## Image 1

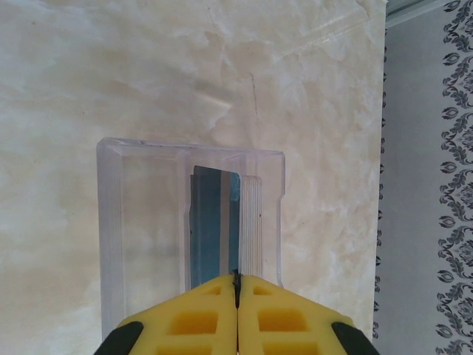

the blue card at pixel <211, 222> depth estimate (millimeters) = 184
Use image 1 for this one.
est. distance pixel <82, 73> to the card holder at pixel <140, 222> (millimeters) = 81
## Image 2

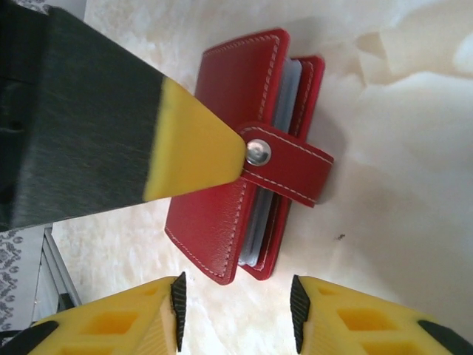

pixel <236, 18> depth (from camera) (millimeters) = 171
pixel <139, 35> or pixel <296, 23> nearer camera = pixel <296, 23>
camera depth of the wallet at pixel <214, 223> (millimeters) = 127
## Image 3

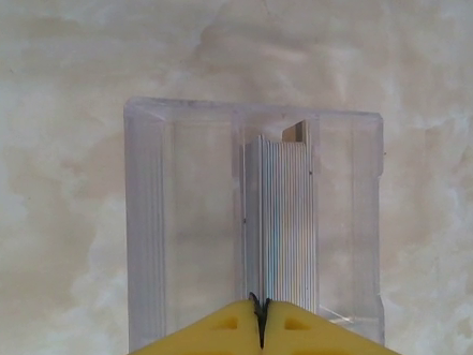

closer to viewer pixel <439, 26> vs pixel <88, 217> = pixel <88, 217>
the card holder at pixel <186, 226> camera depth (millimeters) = 188
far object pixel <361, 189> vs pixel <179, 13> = pixel <361, 189>
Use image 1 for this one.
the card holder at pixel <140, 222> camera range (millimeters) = 160
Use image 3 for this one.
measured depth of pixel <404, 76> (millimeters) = 223
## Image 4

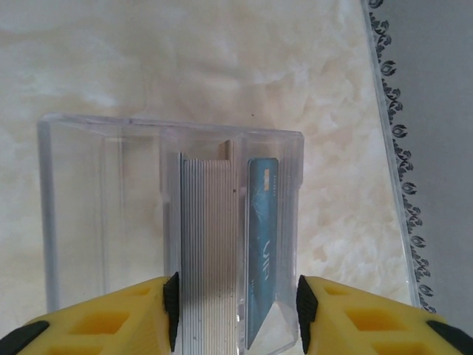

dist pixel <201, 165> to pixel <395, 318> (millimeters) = 69
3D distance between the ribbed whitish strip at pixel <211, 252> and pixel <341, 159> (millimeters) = 137
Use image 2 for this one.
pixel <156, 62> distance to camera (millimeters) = 248
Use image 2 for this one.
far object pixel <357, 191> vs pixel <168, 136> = pixel <357, 191>
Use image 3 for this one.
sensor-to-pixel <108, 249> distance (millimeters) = 179
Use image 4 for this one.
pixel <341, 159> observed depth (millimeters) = 204
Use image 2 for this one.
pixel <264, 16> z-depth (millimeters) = 154
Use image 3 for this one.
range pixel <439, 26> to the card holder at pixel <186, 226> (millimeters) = 178
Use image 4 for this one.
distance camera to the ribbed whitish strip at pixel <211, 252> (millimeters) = 101
